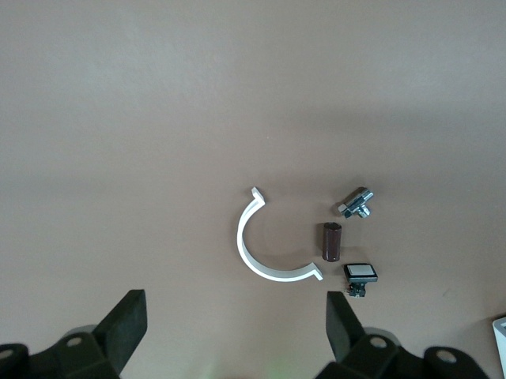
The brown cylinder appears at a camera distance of 0.499 m.
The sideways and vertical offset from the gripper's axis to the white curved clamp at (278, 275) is 0.050 m to the right and 0.115 m down.
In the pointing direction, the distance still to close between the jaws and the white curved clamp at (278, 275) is 0.362 m.
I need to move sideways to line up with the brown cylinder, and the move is 0.136 m to the right.
